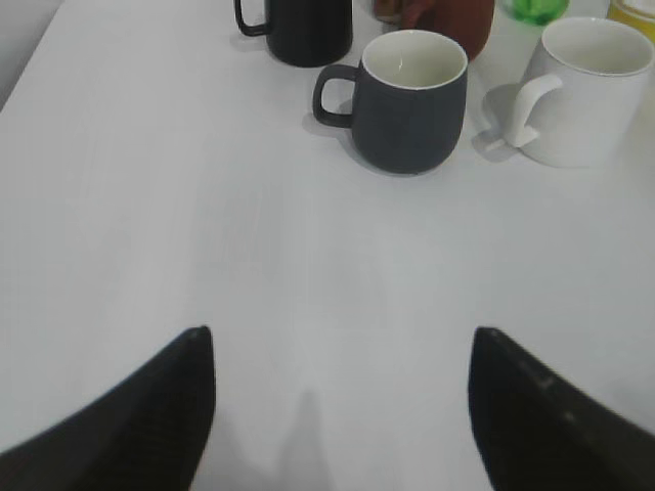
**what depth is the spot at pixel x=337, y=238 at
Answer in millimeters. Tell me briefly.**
Measured from the camera, the spot at pixel x=337, y=238 is 363 millimetres away.

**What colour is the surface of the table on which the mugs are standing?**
The surface of the table is white.

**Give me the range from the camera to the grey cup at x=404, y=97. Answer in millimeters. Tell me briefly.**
The distance between the lens and the grey cup at x=404, y=97 is 347 millimetres.

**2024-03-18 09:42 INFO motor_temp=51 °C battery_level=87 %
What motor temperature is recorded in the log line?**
51 °C

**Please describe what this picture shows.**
The picture shows several mugs and a few partly visible colourful items near the far edge of a mostly empty table, with two dark, blurred gripper fingers in the foreground.

